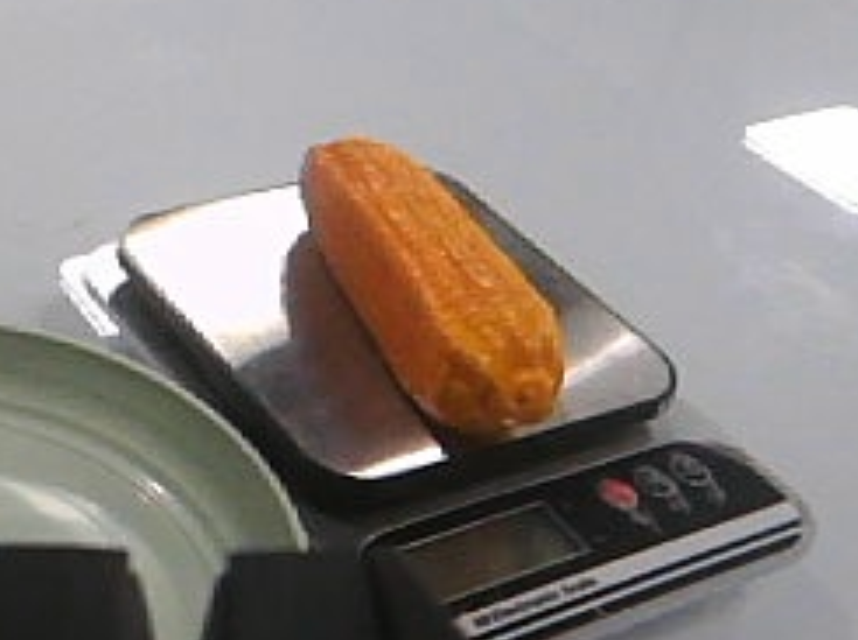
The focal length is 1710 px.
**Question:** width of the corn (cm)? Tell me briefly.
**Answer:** Roughly 4.5 centimetres.

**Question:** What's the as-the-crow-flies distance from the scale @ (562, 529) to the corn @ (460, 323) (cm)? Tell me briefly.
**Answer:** It's about 6.6 centimetres.

